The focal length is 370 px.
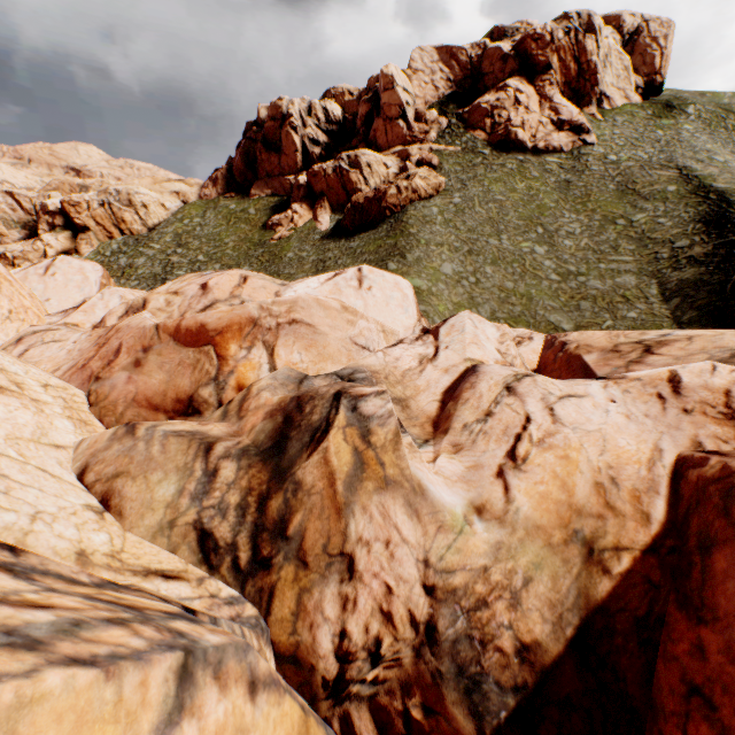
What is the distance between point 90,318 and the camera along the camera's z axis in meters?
15.1

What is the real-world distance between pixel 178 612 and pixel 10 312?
55.0 feet

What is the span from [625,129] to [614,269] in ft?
95.5

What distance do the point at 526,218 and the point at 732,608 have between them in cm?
3752

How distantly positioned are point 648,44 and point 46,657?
78853mm

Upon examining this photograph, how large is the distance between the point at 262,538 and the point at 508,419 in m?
5.39

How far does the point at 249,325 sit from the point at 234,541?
510 centimetres

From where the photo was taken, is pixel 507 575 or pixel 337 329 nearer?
pixel 507 575

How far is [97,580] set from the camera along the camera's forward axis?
341 cm

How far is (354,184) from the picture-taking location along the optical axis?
43.3 meters

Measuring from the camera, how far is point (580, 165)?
1636 inches

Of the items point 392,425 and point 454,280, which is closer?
point 392,425

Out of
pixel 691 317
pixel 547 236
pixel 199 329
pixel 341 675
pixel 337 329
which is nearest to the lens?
pixel 341 675

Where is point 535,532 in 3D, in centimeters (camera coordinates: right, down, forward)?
(286, 280, 624)

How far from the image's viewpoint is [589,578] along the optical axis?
228 inches

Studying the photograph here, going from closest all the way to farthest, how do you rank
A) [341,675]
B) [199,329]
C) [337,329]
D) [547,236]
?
[341,675]
[199,329]
[337,329]
[547,236]

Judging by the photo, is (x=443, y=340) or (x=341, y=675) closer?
(x=341, y=675)

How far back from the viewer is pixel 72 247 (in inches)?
1801

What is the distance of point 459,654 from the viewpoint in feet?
17.8

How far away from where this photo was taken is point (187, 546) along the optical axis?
624 centimetres

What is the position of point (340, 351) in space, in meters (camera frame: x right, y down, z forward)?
(-0.80, -0.46, 10.92)

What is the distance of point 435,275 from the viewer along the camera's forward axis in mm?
30391

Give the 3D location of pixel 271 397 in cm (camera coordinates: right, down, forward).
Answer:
(-213, 68, 816)
